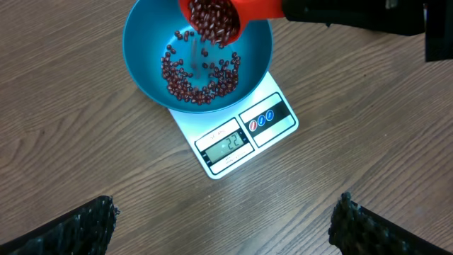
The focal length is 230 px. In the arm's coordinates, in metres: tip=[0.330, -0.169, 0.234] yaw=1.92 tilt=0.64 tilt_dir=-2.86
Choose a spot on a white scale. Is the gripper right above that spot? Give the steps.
White scale: pixel (228, 134)
Going straight down, the gripper lands at: (217, 182)
Gap right in the picture ≈ 0.014 m
Gap up in the picture ≈ 0.066 m
Picture right, in the arm's axes = (cos(yaw), sin(yaw)) = (cos(1.92), sin(1.92)) = (-0.342, 0.940)
Picture up, in the arm's axes = (-sin(yaw), cos(yaw)) = (-0.940, -0.342)
Move = gap right × picture right + gap up × picture up = 0.014 × (-0.342, 0.940) + 0.066 × (-0.940, -0.342) = (-0.067, -0.009) m
Target = tip + move = (0.330, -0.169) + (-0.067, -0.009) = (0.263, -0.178) m
Length of the move = √((-0.067)² + (-0.009)²) = 0.068 m
Lined up (within 0.02 m)? 0.068 ≥ 0.02, so no
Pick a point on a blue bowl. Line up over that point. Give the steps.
Blue bowl: pixel (156, 18)
Going straight down, the gripper lands at: (217, 182)
Gap right in the picture ≈ -0.082 m
Gap up in the picture ≈ 0.204 m
Picture right, in the arm's axes = (cos(yaw), sin(yaw)) = (cos(1.92), sin(1.92)) = (-0.342, 0.940)
Picture up, in the arm's axes = (-sin(yaw), cos(yaw)) = (-0.940, -0.342)
Move = gap right × picture right + gap up × picture up = -0.082 × (-0.342, 0.940) + 0.204 × (-0.940, -0.342) = (-0.164, -0.147) m
Target = tip + move = (0.330, -0.169) + (-0.164, -0.147) = (0.166, -0.316) m
Length of the move = √((-0.164)² + (-0.147)²) = 0.220 m
Lined up already (within 0.02 m)? 0.220 ≥ 0.02, so no
